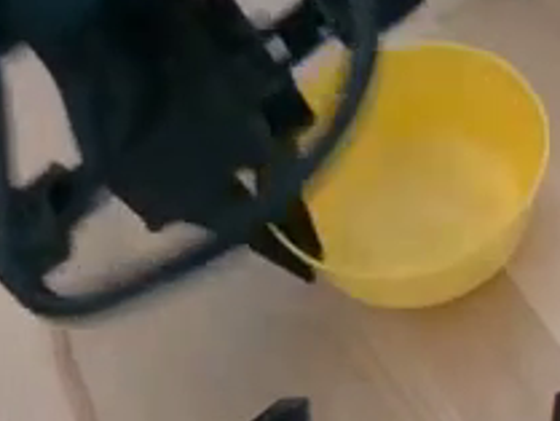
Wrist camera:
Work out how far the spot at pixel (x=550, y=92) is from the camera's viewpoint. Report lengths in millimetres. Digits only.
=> 394
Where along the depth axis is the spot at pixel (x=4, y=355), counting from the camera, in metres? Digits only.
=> 0.43
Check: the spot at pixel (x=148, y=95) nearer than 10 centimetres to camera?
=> No.
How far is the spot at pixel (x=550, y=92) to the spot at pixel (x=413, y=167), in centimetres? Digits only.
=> 7
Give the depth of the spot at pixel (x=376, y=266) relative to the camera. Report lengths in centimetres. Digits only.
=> 37
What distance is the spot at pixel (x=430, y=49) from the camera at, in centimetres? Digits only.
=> 37
